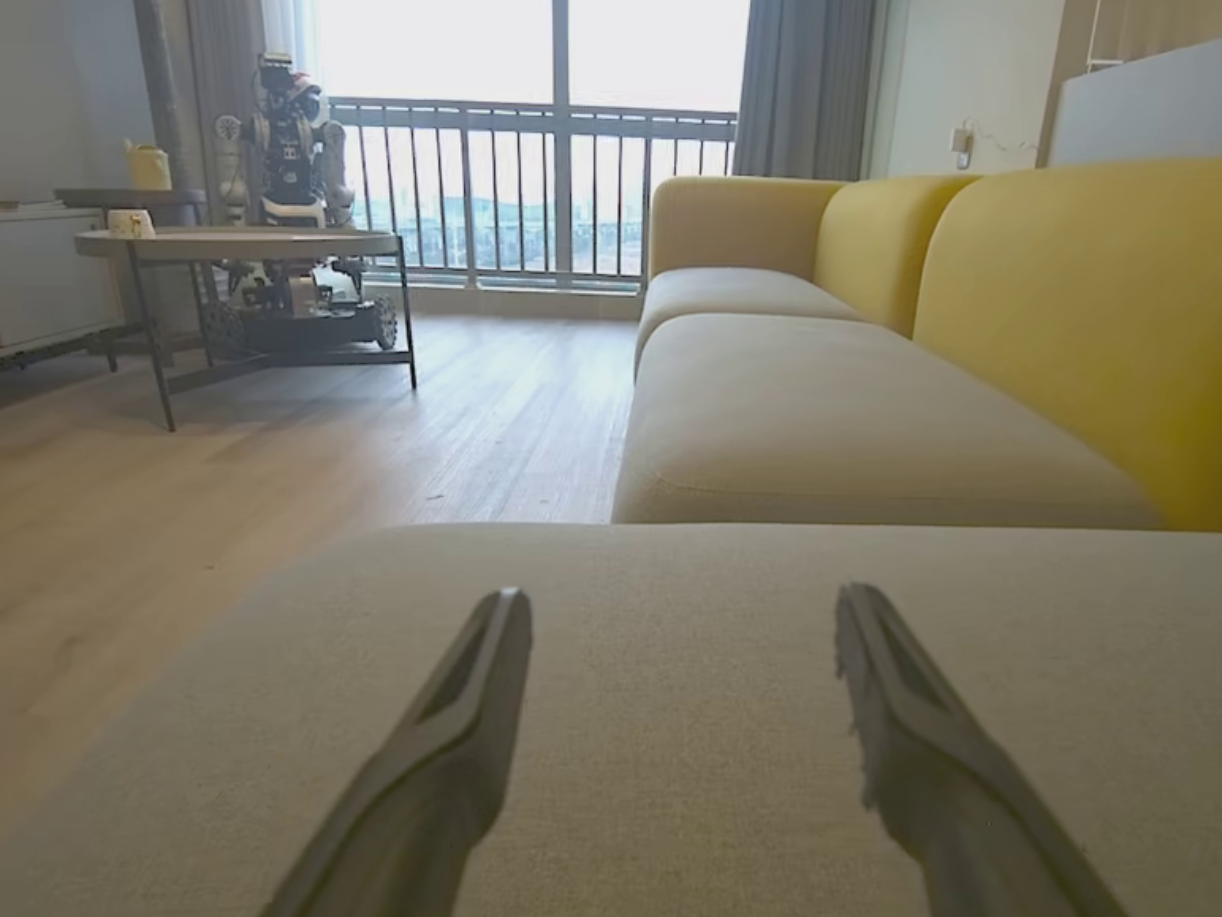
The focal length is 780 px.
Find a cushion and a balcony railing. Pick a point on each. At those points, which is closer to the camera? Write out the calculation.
Cushion: pixel (808, 420), depth ≈ 88.8 cm
Balcony railing: pixel (512, 182), depth ≈ 385.1 cm
Compare the depths: 88.8 < 385.1
Answer: cushion
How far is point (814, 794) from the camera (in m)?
0.307
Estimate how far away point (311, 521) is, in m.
1.501
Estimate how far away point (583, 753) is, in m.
0.326
